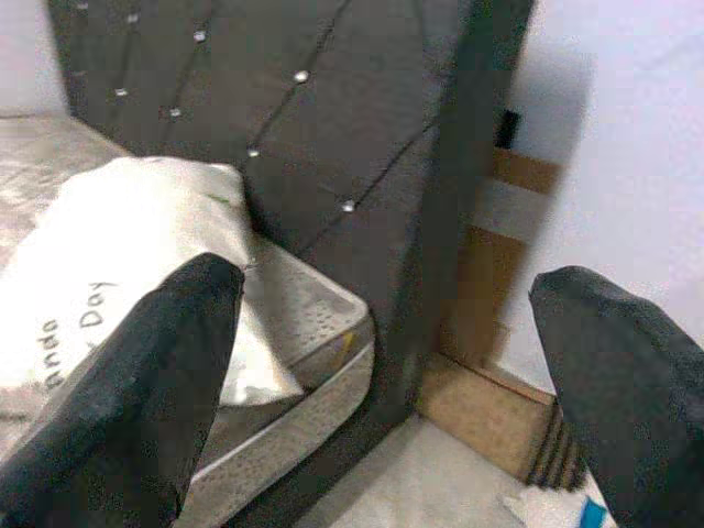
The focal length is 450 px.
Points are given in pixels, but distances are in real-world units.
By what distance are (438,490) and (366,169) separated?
66.2 cm

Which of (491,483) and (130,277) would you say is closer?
(130,277)

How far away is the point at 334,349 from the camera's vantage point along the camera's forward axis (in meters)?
0.68

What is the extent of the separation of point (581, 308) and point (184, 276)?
7.5 centimetres

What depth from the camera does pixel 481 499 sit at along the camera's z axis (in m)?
0.90

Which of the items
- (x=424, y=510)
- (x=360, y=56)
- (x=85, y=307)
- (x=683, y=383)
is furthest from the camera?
(x=424, y=510)

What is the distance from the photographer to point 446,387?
1016mm

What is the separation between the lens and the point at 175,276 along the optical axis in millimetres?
83

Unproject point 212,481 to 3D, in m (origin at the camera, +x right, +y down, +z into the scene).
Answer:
(-0.165, 0.264, 0.541)

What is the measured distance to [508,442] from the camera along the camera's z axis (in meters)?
0.94

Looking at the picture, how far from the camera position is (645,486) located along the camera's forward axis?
2.74 inches

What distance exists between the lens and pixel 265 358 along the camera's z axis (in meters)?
0.49

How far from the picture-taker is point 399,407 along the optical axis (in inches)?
37.61

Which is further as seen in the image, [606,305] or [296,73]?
[296,73]

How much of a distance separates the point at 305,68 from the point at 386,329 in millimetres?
440

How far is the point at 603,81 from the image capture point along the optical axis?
82.0 cm

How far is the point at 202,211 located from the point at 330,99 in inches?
10.14

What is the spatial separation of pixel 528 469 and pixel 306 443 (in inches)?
19.74

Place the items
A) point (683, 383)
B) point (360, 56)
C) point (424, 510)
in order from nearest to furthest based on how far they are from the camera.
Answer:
1. point (683, 383)
2. point (360, 56)
3. point (424, 510)

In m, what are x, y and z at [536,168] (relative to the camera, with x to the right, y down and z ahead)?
(0.378, -0.189, 0.912)

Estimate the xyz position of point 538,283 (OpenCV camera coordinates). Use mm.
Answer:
(44, 5, 106)

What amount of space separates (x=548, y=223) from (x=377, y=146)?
479 mm
